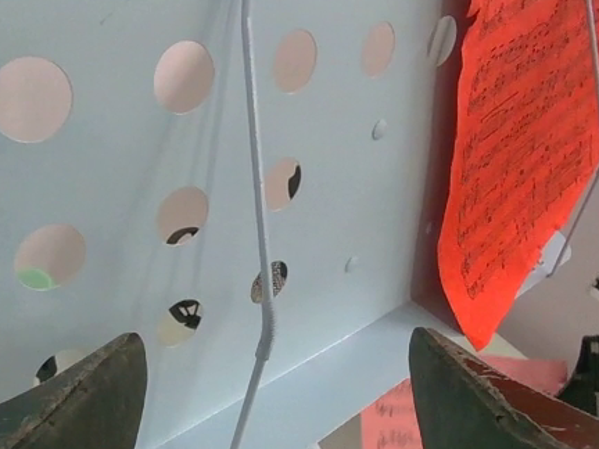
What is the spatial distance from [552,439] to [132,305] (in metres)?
0.136

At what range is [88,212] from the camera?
15.7 centimetres

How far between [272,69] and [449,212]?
0.475 ft

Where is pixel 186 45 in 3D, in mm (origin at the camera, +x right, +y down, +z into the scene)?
(-30, -47, 158)

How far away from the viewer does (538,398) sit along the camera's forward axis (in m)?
0.097

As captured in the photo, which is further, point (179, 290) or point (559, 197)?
point (559, 197)

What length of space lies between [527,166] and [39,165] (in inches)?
11.72

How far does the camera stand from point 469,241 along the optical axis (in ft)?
1.076

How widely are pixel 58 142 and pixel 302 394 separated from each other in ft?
0.559

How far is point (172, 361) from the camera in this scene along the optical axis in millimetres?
210

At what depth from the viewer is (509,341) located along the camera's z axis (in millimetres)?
1025

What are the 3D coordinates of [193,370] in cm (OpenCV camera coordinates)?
(-4.1, 5.6, 22.2)

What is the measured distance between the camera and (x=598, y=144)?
0.437 meters

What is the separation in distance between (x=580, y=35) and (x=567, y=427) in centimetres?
31.5

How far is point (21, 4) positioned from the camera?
124mm

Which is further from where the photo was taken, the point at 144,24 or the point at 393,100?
the point at 393,100

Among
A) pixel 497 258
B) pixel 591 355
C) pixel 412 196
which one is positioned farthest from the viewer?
pixel 591 355

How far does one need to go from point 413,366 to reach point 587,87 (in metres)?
0.316

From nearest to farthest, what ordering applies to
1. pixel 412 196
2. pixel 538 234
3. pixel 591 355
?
pixel 412 196 → pixel 538 234 → pixel 591 355

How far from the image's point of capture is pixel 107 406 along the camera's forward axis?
0.372 feet

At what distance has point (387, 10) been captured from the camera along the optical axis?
216 millimetres

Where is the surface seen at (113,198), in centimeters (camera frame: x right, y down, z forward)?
(-5.1, -0.7, 16.1)

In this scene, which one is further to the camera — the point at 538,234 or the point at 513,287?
the point at 538,234
